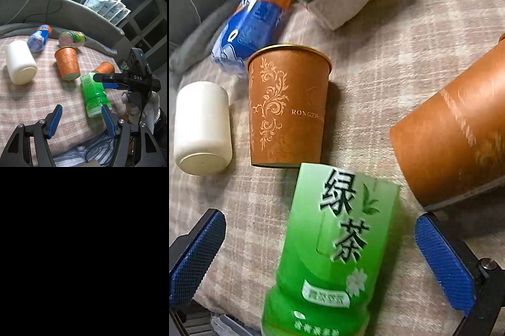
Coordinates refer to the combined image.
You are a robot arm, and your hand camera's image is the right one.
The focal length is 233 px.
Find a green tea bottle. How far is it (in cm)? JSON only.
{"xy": [335, 259], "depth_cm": 10.0}
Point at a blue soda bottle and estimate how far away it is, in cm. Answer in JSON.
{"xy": [252, 22], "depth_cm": 23.2}
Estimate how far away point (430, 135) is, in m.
0.091
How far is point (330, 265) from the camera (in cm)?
9.9
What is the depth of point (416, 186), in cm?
9.8
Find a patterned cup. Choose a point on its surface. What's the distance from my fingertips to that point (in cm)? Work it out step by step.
Where the fingertips would meet: pixel (319, 211), depth ~ 12.9 cm
Patterned cup: pixel (287, 107), depth ~ 15.2 cm
Forward = object depth - fingertip depth = 15.2 - 12.9 = 2.3 cm
Right of the fingertips ~ -2.1 cm
Down from the fingertips ~ -6.3 cm
Straight-line distance = sqrt(forward**2 + right**2 + down**2) = sqrt(2.3**2 + (-2.1)**2 + (-6.3)**2) = 7.0 cm
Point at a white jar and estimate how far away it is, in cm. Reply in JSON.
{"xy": [201, 128], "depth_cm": 22.2}
